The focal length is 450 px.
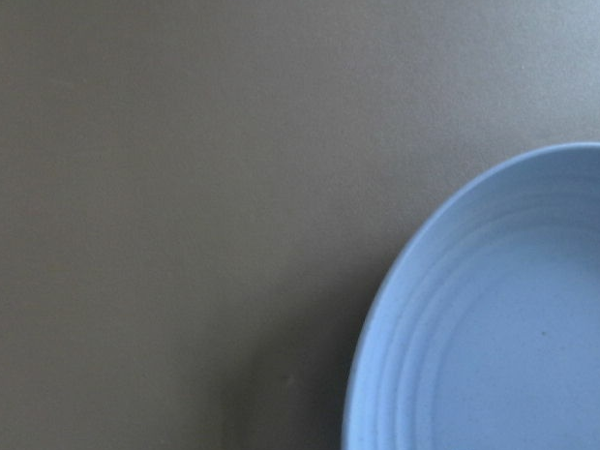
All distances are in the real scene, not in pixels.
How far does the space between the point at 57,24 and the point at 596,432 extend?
0.267 m

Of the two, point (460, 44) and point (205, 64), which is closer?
point (205, 64)

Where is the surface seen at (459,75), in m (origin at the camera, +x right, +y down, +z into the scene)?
(0.071, -0.067, 0.202)

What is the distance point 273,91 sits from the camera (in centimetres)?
18.0

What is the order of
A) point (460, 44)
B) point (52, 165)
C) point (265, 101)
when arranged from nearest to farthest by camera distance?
point (52, 165)
point (265, 101)
point (460, 44)

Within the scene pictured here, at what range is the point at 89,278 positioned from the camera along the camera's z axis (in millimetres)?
155

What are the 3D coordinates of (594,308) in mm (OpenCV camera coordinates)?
(128, 36, 194)

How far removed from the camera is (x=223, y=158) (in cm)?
17.2

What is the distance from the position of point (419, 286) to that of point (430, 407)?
47 mm

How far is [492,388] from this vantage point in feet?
0.586

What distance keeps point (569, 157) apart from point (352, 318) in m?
0.106

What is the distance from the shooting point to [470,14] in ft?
0.682

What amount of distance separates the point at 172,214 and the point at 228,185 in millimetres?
23

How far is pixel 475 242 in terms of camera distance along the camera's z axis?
18.1 centimetres

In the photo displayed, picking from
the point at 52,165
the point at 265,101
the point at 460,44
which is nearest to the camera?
the point at 52,165

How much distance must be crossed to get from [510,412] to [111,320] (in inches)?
6.16

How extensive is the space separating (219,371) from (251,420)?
0.021 m

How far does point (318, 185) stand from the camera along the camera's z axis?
179 mm

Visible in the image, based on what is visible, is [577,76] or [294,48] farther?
[577,76]

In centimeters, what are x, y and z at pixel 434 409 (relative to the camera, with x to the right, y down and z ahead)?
(5.1, 7.1, 17.1)

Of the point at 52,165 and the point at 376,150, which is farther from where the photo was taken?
the point at 376,150

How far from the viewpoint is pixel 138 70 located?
0.555 feet

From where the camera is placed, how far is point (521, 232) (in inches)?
7.47
